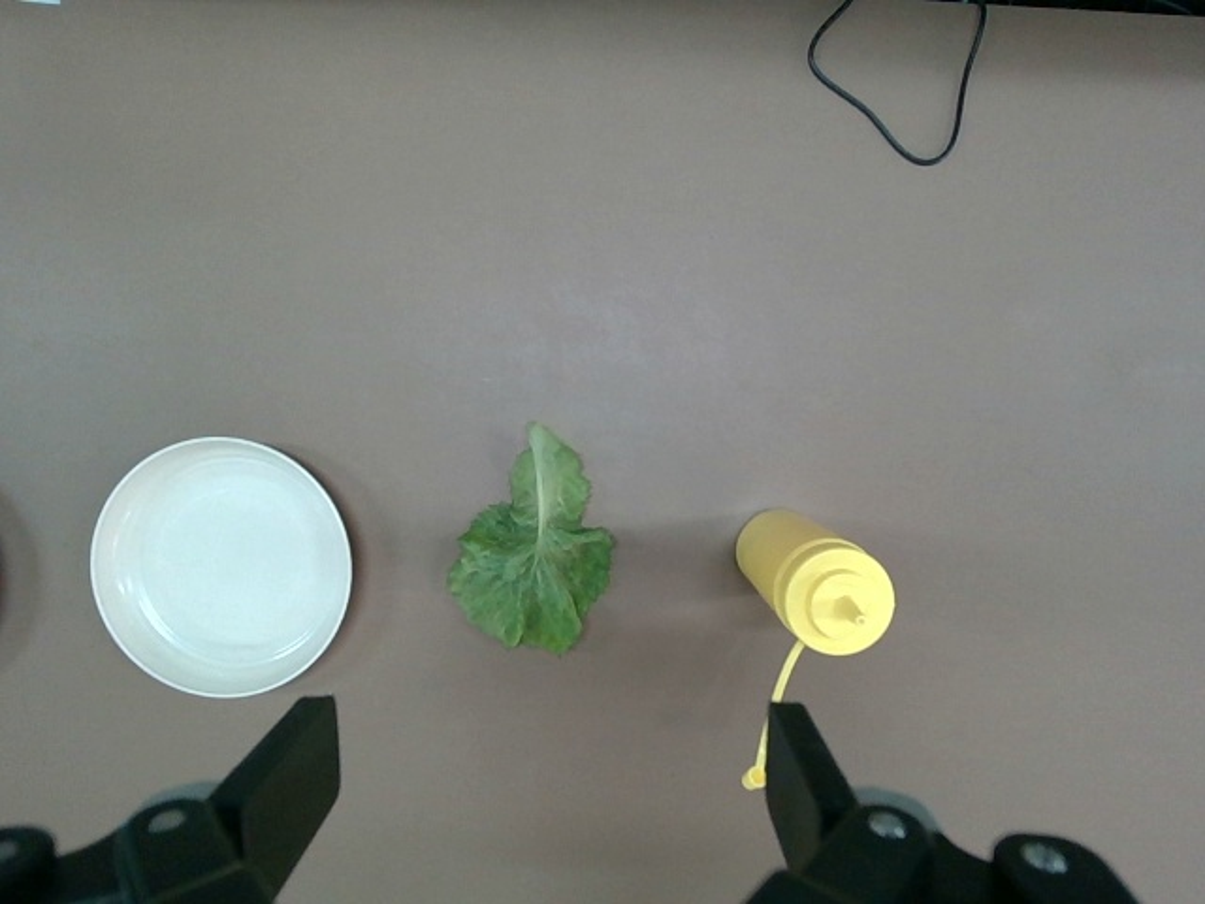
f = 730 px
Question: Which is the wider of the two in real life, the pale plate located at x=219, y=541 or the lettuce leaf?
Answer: the pale plate

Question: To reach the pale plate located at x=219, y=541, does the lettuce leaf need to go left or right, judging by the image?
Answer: left

